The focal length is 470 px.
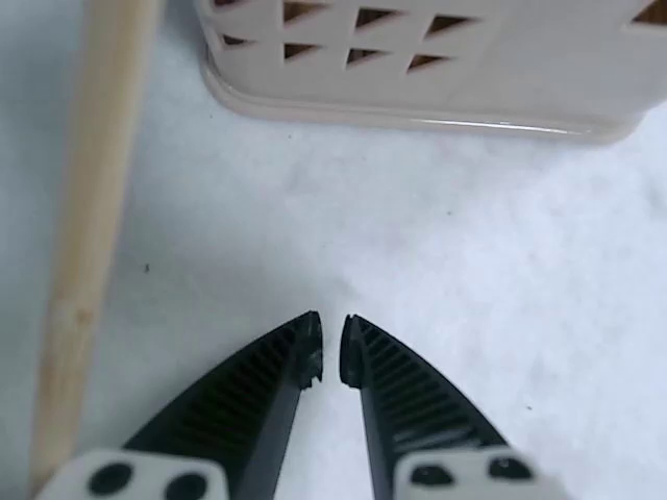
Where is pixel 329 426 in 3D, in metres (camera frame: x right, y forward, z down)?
(-0.005, 0.158, 0.059)

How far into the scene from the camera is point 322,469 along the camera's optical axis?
0.157m

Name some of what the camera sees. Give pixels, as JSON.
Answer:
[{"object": "basket", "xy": [417, 73]}]

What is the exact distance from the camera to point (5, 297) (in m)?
0.153

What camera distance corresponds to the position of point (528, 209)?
0.588 ft

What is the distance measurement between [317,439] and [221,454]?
0.082 metres

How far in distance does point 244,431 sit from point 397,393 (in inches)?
1.24

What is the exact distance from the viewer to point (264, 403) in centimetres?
9.5

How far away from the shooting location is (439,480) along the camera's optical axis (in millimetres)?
74

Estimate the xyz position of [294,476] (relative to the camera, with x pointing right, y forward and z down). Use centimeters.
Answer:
(-1.7, 15.6, 7.5)

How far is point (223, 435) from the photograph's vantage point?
8.6 centimetres

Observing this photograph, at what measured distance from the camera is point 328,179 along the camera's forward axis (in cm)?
17.1

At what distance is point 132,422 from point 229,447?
8.8 centimetres

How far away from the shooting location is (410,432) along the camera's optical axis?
0.087 metres

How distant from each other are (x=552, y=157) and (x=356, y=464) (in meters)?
0.134
